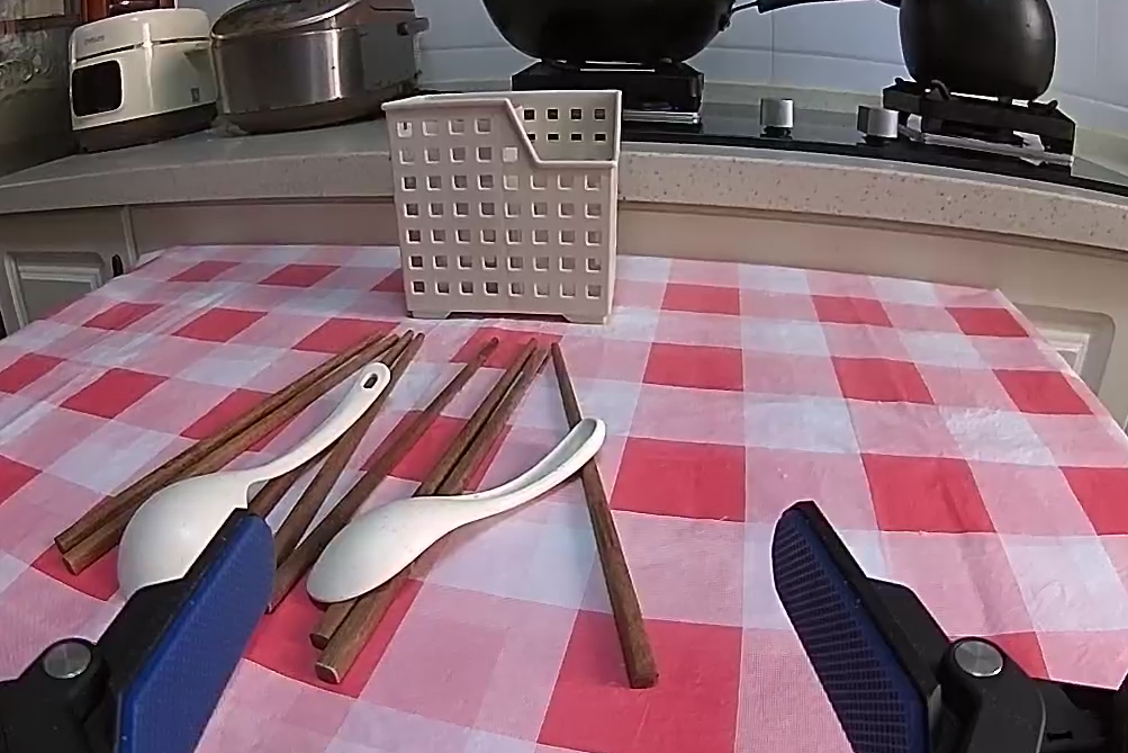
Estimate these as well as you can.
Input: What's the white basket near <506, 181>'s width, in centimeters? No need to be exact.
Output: 14cm.
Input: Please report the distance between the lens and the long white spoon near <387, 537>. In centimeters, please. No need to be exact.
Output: 23cm.
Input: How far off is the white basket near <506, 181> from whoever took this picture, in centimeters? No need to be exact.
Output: 43cm.
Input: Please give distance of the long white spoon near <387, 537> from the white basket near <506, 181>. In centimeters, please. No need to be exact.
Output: 26cm.
